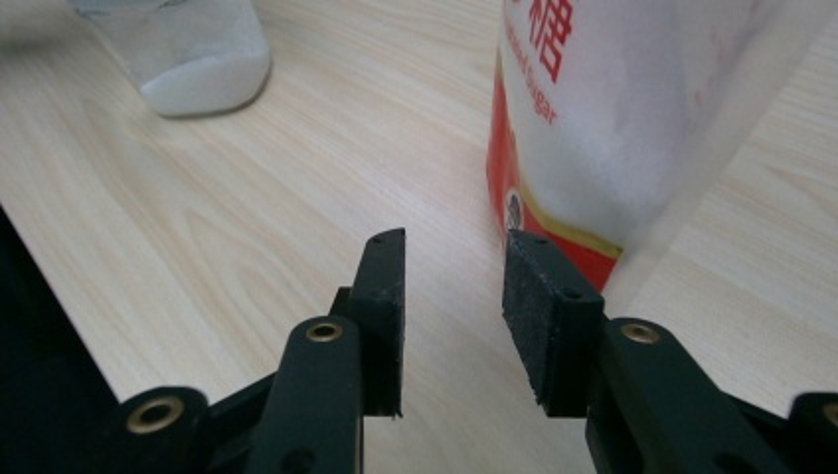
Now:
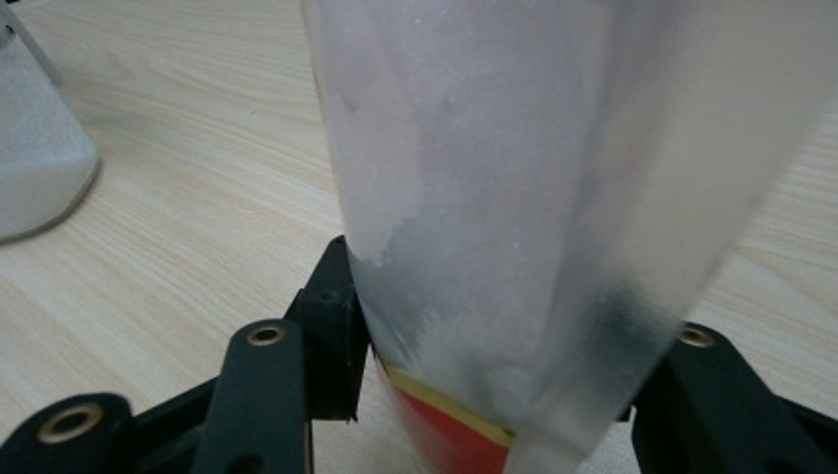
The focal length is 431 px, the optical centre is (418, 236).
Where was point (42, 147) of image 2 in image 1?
[245, 44]
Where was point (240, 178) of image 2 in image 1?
[379, 80]
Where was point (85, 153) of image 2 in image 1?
[264, 49]
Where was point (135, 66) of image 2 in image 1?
out of view
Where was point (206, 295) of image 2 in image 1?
[363, 163]
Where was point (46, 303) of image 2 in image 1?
[255, 157]
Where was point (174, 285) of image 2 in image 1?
[340, 154]
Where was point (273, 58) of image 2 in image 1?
out of view
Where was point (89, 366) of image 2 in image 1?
[292, 199]
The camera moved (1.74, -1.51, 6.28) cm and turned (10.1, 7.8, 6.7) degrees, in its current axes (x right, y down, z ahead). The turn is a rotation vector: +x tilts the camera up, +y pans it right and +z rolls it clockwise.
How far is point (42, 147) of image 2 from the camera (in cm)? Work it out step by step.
In image 1: (245, 44)
Lens distortion: small
Corrected for the turn = (245, 44) rotated by (-10.1, -7.8, -6.7) degrees = (167, 144)
Parallax in x = 167 − 42 = 125 px
Pixels from centre = 167 − 418 = -251 px
Depth = (focal length × move right − pixels from centre × move ahead) / parallax = (431 × 1.74 − (-251) × 6.28) / 125 = (749.94 − (-1576.28)) / 125 = 2326.22 / 125 = 18.6 cm
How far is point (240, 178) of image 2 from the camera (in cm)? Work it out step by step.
In image 1: (379, 80)
Lens distortion: small
Corrected for the turn = (379, 80) rotated by (-10.1, -7.8, -6.7) degrees = (309, 168)
Parallax in x = 309 − 240 = 69 px
Pixels from centre = 309 − 418 = -109 px
Depth = (focal length × move right − pixels from centre × move ahead) / parallax = (431 × 1.74 − (-109) × 6.28) / 69 = (749.94 − (-684.52)) / 69 = 1434.46 / 69 = 20.8 cm
